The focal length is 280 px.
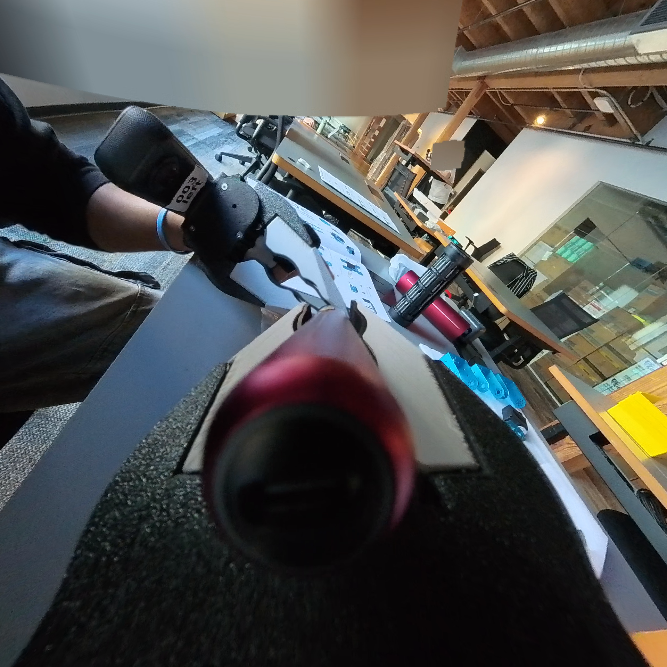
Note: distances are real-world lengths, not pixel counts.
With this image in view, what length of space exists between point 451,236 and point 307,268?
139.36 inches

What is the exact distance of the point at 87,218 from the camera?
1.117 ft

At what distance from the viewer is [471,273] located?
6.083 feet

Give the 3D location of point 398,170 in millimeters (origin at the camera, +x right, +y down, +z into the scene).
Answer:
(988, -2465, 4221)

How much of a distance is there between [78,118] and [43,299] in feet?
8.16

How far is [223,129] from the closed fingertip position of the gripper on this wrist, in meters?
4.70

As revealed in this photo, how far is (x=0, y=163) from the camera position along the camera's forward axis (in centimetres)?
28.6

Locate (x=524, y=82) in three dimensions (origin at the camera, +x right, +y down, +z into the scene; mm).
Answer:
(2998, -3935, 4387)

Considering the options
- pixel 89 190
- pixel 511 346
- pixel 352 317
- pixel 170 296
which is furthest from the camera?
pixel 511 346

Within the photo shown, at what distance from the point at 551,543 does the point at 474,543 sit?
0.63 inches

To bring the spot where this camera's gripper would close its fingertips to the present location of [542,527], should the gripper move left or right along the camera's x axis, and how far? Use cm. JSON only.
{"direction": "right", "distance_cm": 4.0}

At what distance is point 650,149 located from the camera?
12.532 ft

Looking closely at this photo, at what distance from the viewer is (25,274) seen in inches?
14.73

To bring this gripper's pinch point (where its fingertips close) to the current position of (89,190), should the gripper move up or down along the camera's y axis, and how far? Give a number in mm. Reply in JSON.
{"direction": "up", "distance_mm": 155}

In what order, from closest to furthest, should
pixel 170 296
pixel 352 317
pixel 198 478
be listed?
pixel 198 478, pixel 352 317, pixel 170 296

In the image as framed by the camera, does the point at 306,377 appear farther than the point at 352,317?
No

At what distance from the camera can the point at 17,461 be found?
0.70 metres

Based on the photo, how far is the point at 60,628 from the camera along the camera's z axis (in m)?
0.04

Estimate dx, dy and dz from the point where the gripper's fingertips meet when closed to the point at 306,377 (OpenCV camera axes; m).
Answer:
(-0.004, 0.023, -0.103)

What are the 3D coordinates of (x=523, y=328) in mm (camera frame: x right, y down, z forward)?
(1094, -29, 1613)

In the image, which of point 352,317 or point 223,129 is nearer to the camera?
point 352,317

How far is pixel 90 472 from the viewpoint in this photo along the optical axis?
0.203 ft

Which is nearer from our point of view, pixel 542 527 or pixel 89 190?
pixel 542 527

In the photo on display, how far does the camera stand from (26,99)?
5.093 ft

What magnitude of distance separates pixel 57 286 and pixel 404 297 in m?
0.57

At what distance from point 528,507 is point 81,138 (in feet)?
8.84
